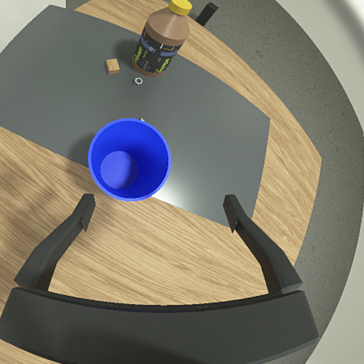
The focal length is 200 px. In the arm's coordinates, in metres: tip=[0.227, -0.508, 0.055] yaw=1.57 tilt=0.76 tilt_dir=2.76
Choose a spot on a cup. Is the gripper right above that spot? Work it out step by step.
Cup: at (129, 159)
Going straight down, the gripper lands at: (137, 199)
Error right in the image ≈ 0.008 m (measured parallel to the ground, though from here the point appears left of the landing spot)
Error up in the image ≈ 0.060 m
Image right, in the arm's axes = (cos(yaw), sin(yaw)) = (cos(1.57), sin(1.57)) = (0.001, 1.000)
Image up, in the arm's axes = (-sin(yaw), cos(yaw)) = (-1.000, 0.001)
Move = error right × image right + error up × image up = 0.008 × (0.001, 1.000) + 0.060 × (-1.000, 0.001) = (-0.060, 0.008) m
Goal = tip + move = (0.227, -0.508) + (-0.060, 0.008) = (0.167, -0.500) m
Distance to move = √((-0.060)² + 0.008²) = 0.061 m
Lined up (within 0.02 m)? 0.061 ≥ 0.02, so no
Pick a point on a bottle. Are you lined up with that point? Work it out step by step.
Bottle: at (162, 38)
Going straight down, the gripper lands at: (137, 199)
Error right in the image ≈ 0.027 m
Error up in the image ≈ 0.223 m
Image right, in the arm's axes = (cos(yaw), sin(yaw)) = (cos(1.57), sin(1.57)) = (0.001, 1.000)
Image up, in the arm's axes = (-sin(yaw), cos(yaw)) = (-1.000, 0.001)
Move = error right × image right + error up × image up = 0.027 × (0.001, 1.000) + 0.223 × (-1.000, 0.001) = (-0.223, 0.027) m
Goal = tip + move = (0.227, -0.508) + (-0.223, 0.027) = (0.004, -0.481) m
Distance to move = √((-0.223)² + 0.027²) = 0.225 m
Lined up (within 0.02 m)? 0.225 ≥ 0.02, so no
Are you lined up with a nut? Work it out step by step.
Nut: at (139, 79)
Going straight down, the gripper lands at: (137, 199)
Error right in the image ≈ 0.019 m
Error up in the image ≈ 0.208 m
Image right, in the arm's axes = (cos(yaw), sin(yaw)) = (cos(1.57), sin(1.57)) = (0.001, 1.000)
Image up, in the arm's axes = (-sin(yaw), cos(yaw)) = (-1.000, 0.001)
Move = error right × image right + error up × image up = 0.019 × (0.001, 1.000) + 0.208 × (-1.000, 0.001) = (-0.208, 0.019) m
Goal = tip + move = (0.227, -0.508) + (-0.208, 0.019) = (0.019, -0.489) m
Distance to move = √((-0.208)² + 0.019²) = 0.209 m
Lined up (within 0.02 m)? 0.209 ≥ 0.02, so no
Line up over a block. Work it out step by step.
Block: at (112, 66)
Going straight down, the gripper lands at: (137, 199)
Error right in the image ≈ -0.032 m
Error up in the image ≈ 0.226 m
Image right, in the arm's axes = (cos(yaw), sin(yaw)) = (cos(1.57), sin(1.57)) = (0.001, 1.000)
Image up, in the arm's axes = (-sin(yaw), cos(yaw)) = (-1.000, 0.001)
Move = error right × image right + error up × image up = -0.032 × (0.001, 1.000) + 0.226 × (-1.000, 0.001) = (-0.226, -0.032) m
Goal = tip + move = (0.227, -0.508) + (-0.226, -0.032) = (0.001, -0.540) m
Distance to move = √((-0.226)² + (-0.032)²) = 0.228 m
Lined up before moving (within 0.02 m)? 0.228 ≥ 0.02, so no
